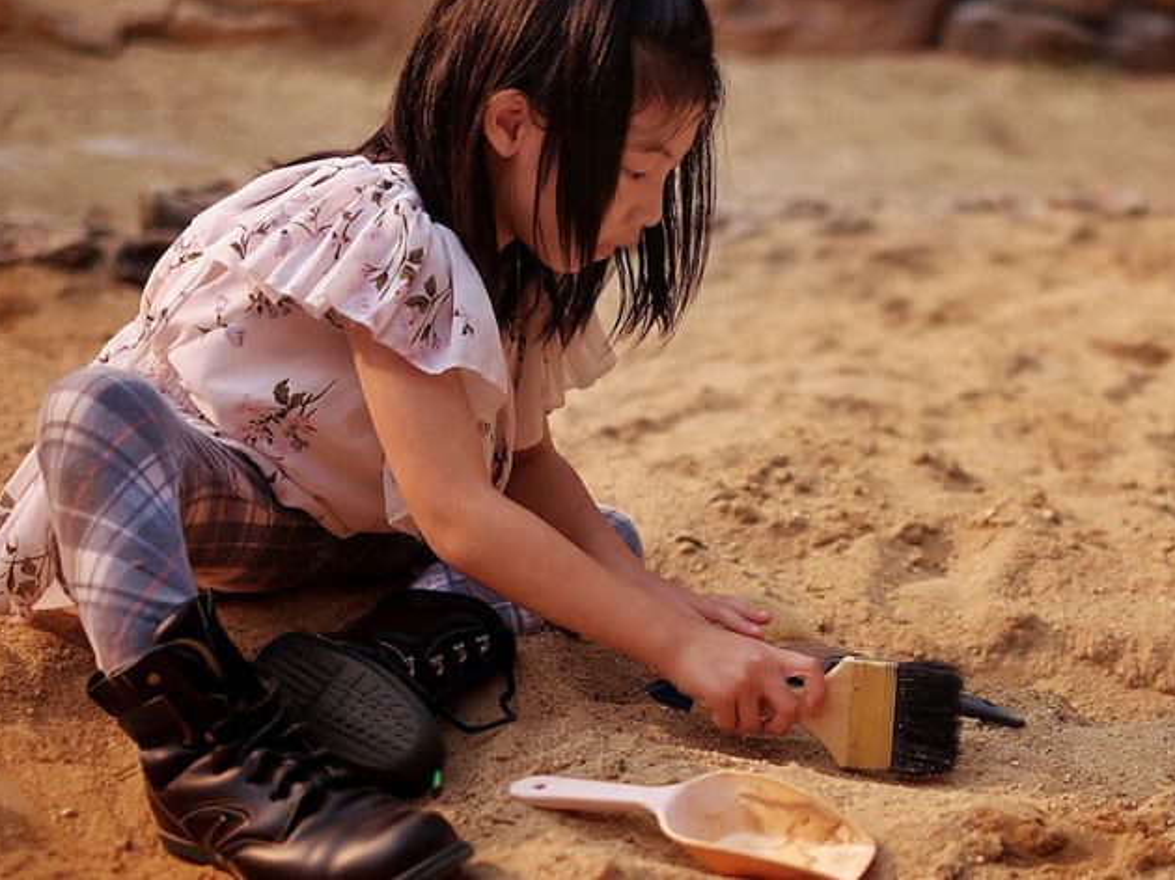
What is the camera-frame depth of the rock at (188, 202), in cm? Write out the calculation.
Opposite edges: (139, 204), (236, 188)
Real size parallel to the image plane ≈ 23.0 cm
Size in pixels = √((236 - 139)² + (204 - 188)²) = 98 px
Focal length ≈ 1420 px
Depth = focal length · real size / size in pixels = 1420 · 23.0 / 98 = 333.3 cm
